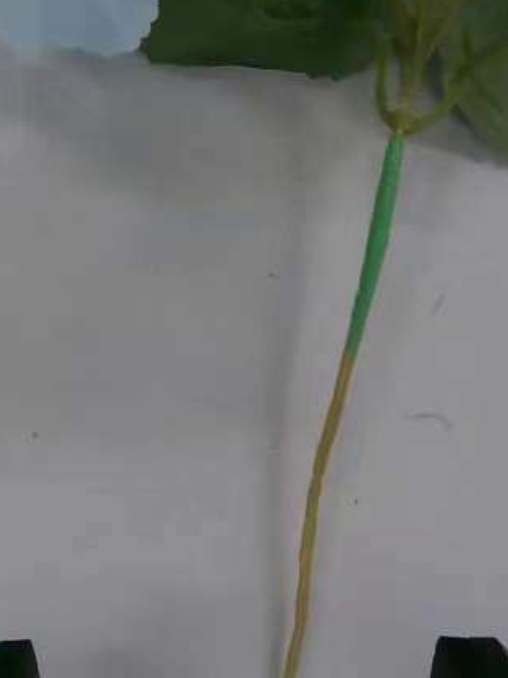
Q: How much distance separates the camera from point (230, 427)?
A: 14.4 cm
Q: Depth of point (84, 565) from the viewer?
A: 14.1 cm
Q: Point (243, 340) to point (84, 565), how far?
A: 6.2 cm
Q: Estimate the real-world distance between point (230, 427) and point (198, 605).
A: 4.2 cm
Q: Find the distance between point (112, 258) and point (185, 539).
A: 6.6 cm
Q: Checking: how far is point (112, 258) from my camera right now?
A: 14.0 cm
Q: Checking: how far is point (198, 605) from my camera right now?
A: 14.5 cm
